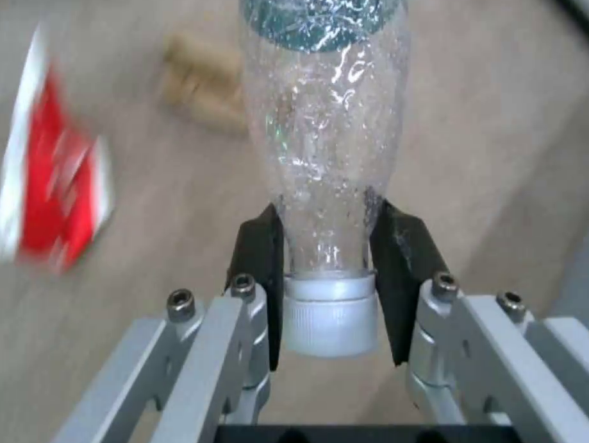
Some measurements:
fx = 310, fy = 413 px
Prompt: Are the camera and the spot at (173, 47) less than 1m apart? Return a boolean.
Response: True

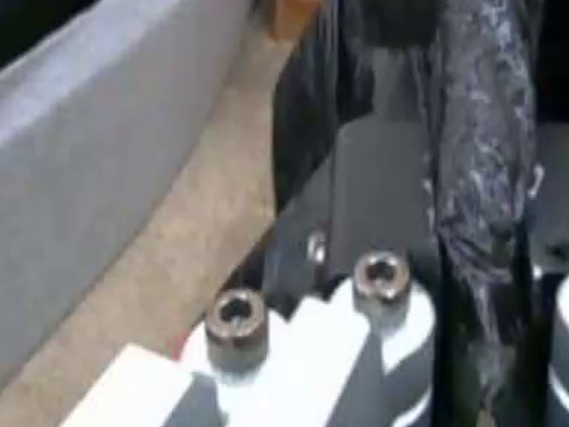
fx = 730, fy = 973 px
Prompt: Are the camera and the spot at (297, 369) less than 0.13m apart? Return a boolean.
Response: True

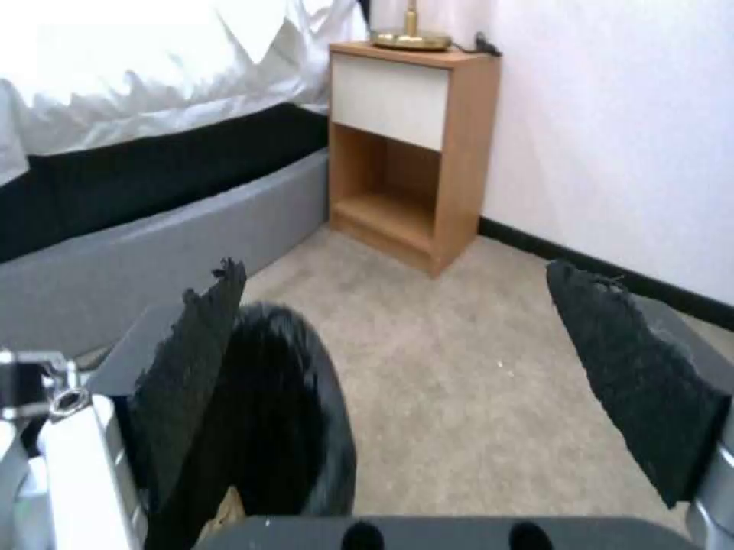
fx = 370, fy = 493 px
Prompt: Are the camera and the nightstand at pixel (413, 137) less than 0.69m apart? Return a boolean.
Response: False

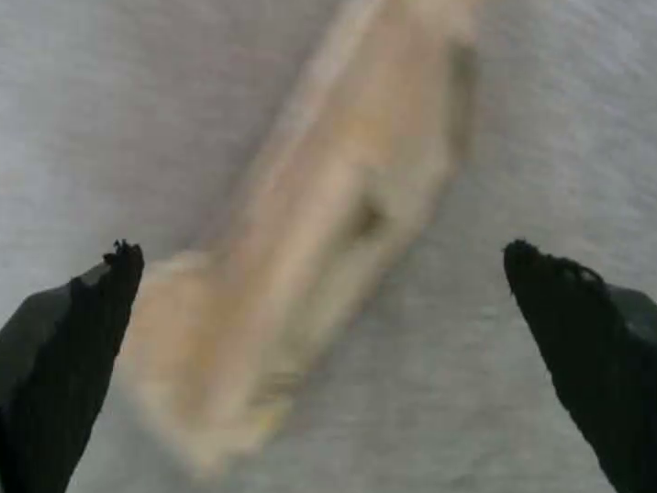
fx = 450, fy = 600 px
Prompt: Are the camera and the scrap at pixel (326, 233) less than 0.061m apart? Return a boolean.
Response: False

